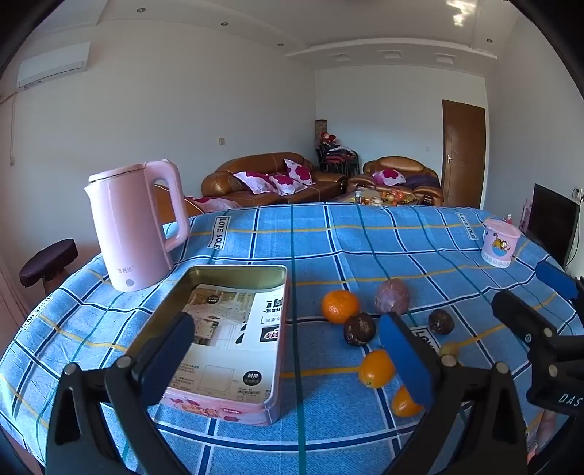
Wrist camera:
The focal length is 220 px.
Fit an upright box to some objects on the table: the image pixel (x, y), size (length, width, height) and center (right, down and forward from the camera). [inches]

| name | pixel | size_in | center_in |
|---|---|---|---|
| dark brown round fruit | [359, 329] | [1.5, 1.1, 1.0] | [3.0, 4.1, 8.8] |

